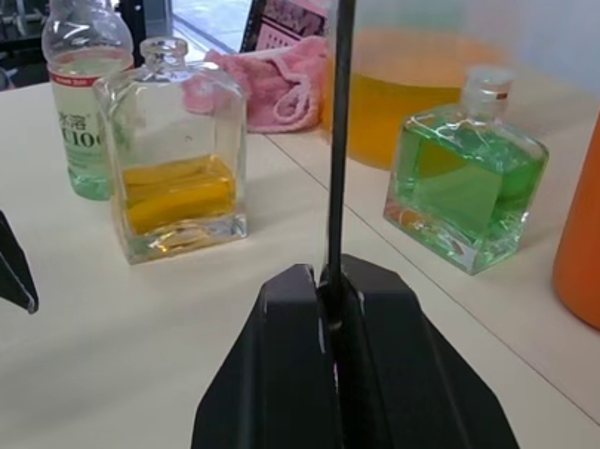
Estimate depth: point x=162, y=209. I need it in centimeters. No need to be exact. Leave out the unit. 39
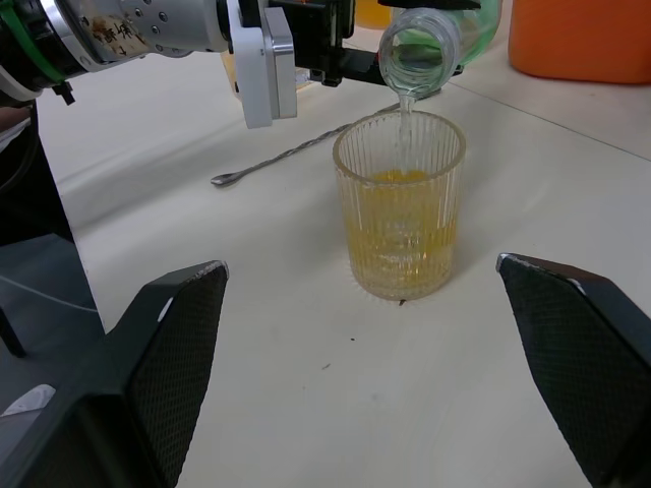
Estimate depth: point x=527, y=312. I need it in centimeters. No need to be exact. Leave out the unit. 9
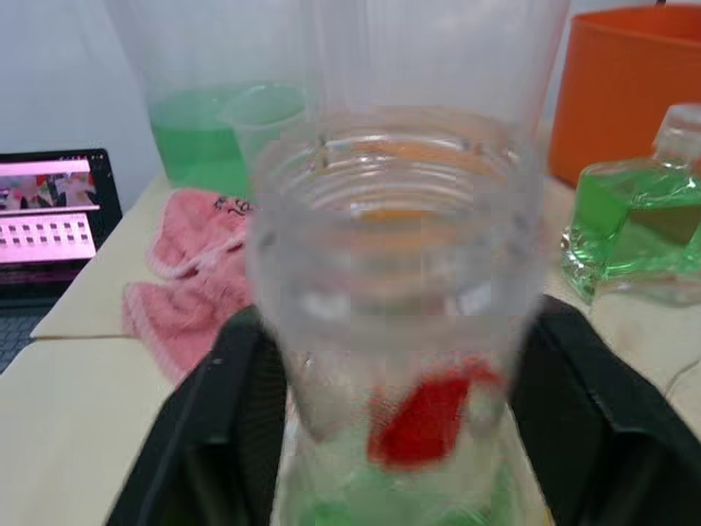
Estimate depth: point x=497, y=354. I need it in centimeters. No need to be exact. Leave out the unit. 7
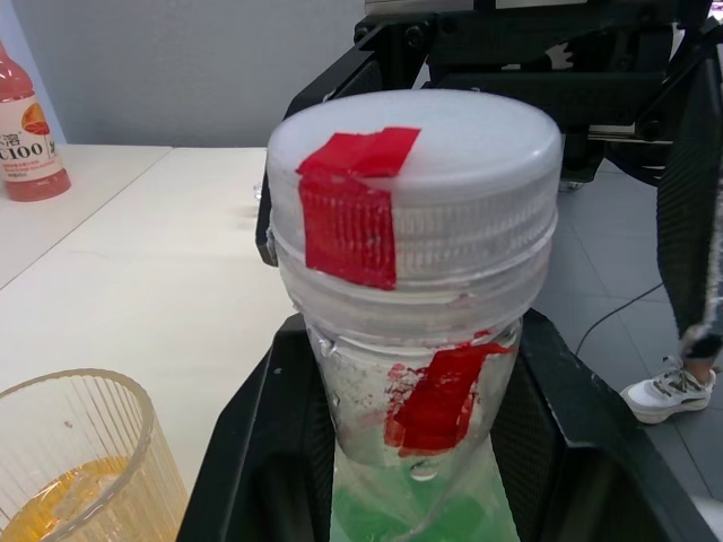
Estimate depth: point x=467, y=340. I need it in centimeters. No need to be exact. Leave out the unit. 6
